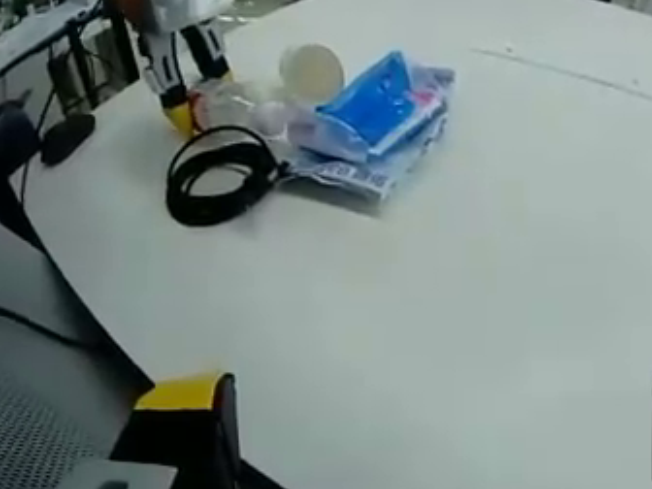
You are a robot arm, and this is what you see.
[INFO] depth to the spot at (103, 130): 50cm.
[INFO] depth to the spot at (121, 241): 34cm.
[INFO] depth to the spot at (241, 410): 23cm.
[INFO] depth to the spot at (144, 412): 10cm.
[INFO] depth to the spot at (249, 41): 65cm.
